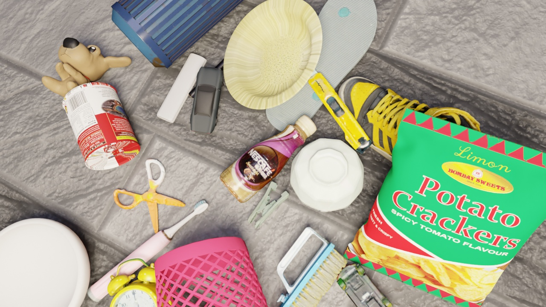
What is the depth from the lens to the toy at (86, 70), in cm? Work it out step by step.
Edges: (54, 92), (128, 56)
True size across the view ≈ 14.1 cm
Size in pixels = √((128 - 54)² + (92 - 56)²) = 82 px
Focal length ≈ 390 px
Depth = focal length × true size / size in pixels = 390 × 14.1 / 82 = 67.1 cm
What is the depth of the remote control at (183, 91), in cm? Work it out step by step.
Edges: (200, 55), (164, 120)
True size across the view ≈ 12.9 cm
Size in pixels = √((200 - 164)² + (120 - 55)²) = 74 px
Depth = focal length × true size / size in pixels = 390 × 12.9 / 74 = 68.0 cm
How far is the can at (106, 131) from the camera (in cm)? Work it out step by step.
Edges: (83, 83), (116, 167)
True size across the view ≈ 14.6 cm
Size in pixels = √((116 - 83)² + (167 - 83)²) = 90 px
Depth = focal length × true size / size in pixels = 390 × 14.6 / 90 = 63.3 cm
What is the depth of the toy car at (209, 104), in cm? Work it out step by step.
Edges: (210, 67), (198, 132)
True size across the view ≈ 11.0 cm
Size in pixels = √((210 - 198)² + (132 - 67)²) = 66 px
Depth = focal length × true size / size in pixels = 390 × 11.0 / 66 = 65.0 cm
